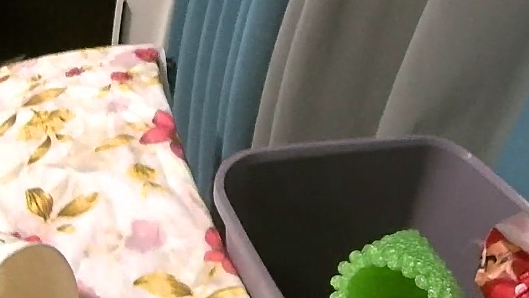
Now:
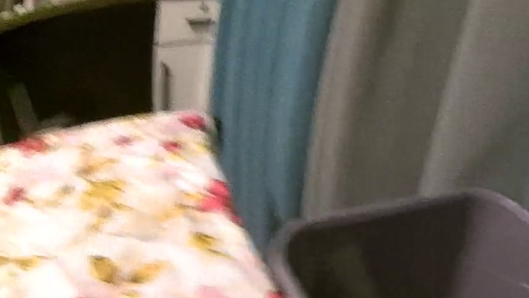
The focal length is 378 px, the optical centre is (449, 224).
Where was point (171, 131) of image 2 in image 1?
[124, 63]
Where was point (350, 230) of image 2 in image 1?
[298, 165]
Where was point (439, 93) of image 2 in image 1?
[404, 36]
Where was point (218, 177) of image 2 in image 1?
[164, 109]
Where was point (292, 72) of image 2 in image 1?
[253, 8]
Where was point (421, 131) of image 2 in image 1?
[380, 75]
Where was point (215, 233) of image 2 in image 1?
[156, 165]
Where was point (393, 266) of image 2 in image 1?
[340, 210]
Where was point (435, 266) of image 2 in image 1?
[383, 215]
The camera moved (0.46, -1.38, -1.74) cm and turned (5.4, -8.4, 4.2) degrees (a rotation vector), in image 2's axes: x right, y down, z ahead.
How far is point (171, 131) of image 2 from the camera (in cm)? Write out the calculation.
Match in image 1: (124, 63)
Lens distortion: too large to triangulate
Depth ≈ 36.9 cm
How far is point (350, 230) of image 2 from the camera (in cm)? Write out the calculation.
Match in image 1: (298, 165)
Lens distortion: too large to triangulate
Depth ≈ 26.5 cm
